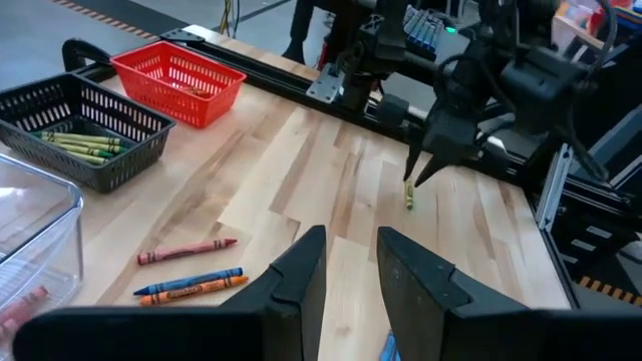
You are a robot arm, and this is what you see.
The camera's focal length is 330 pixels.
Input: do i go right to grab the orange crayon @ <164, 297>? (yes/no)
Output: No.
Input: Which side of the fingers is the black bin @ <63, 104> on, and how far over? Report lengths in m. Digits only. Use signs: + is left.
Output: 0.329
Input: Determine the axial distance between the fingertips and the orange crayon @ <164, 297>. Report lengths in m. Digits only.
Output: 0.129
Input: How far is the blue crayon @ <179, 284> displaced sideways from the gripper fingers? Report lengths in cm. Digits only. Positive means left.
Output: 13.9
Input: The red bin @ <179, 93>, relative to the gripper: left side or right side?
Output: left
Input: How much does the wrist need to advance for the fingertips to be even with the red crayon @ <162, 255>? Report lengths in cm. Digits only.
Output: 16.6
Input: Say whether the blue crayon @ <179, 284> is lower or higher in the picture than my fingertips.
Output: Lower.
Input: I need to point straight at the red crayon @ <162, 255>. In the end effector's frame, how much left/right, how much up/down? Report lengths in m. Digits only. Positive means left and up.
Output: (0.163, -0.112)
